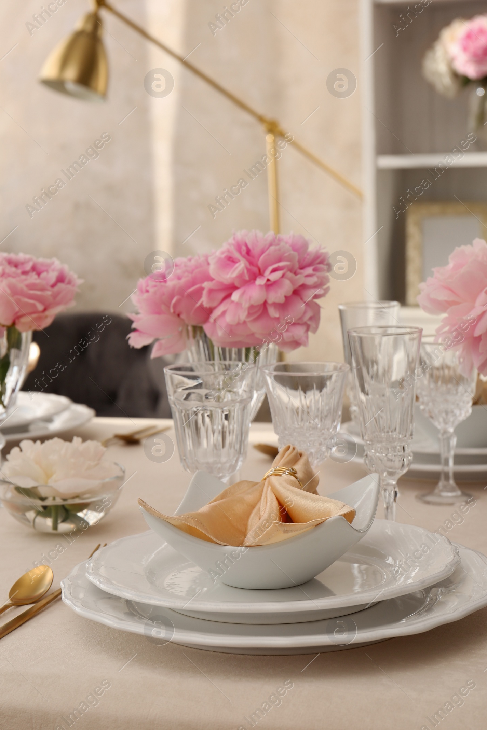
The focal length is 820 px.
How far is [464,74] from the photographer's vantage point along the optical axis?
2400 mm

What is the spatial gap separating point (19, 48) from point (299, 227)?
1.31 metres

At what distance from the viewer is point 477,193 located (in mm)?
2672

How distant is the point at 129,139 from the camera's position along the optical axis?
3.07 meters

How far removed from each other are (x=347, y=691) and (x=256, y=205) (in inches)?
99.7

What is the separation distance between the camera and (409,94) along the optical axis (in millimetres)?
2693

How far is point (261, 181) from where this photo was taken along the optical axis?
115 inches

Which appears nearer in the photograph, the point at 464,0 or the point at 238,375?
the point at 238,375

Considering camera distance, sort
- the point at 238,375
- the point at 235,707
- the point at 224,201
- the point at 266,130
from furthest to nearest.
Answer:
1. the point at 224,201
2. the point at 266,130
3. the point at 238,375
4. the point at 235,707

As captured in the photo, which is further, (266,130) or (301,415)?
(266,130)

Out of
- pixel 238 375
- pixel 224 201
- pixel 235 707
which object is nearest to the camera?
pixel 235 707

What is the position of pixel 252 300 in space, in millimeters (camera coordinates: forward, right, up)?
(905, 10, 71)

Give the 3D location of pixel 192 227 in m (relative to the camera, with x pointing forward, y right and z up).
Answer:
(3.05, -0.19, 0.51)

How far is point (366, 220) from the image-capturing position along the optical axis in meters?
2.47

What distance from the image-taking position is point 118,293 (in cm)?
315

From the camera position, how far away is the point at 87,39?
198 centimetres

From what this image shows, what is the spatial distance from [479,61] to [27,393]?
1.64 m

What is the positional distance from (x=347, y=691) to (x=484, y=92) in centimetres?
225

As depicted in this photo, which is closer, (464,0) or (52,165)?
(464,0)

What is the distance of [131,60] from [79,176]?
1.56 ft

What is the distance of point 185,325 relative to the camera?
3.26 feet

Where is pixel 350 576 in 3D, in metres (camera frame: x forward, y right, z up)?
(0.67, 0.09, -0.17)

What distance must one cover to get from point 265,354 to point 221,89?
4.30ft
